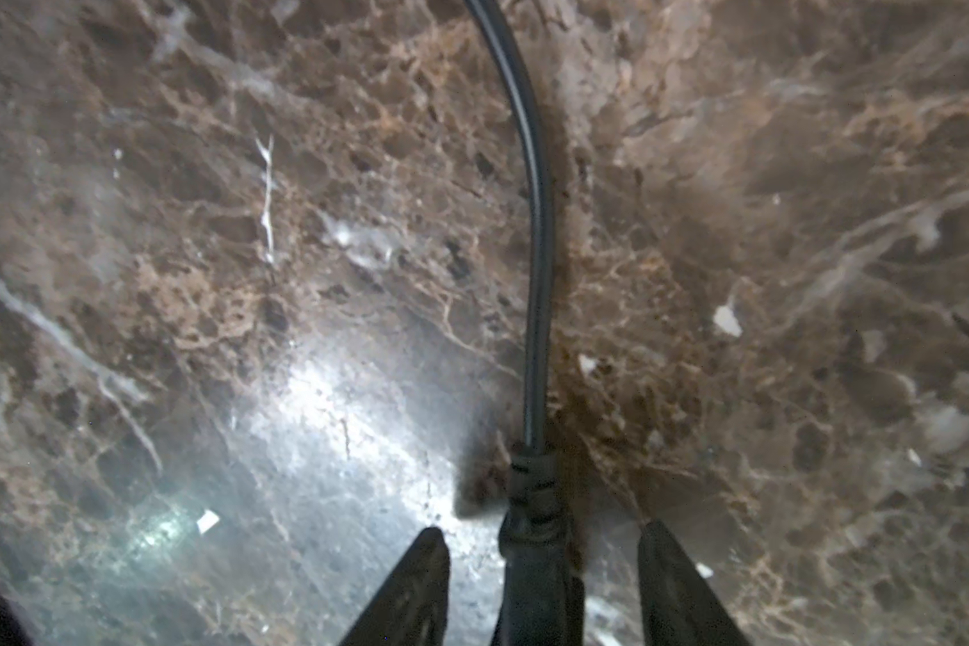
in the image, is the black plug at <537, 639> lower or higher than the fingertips In the image, the black plug at <537, 639> appears lower than the fingertips.
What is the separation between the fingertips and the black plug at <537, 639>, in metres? 0.016 m from the fingertips.
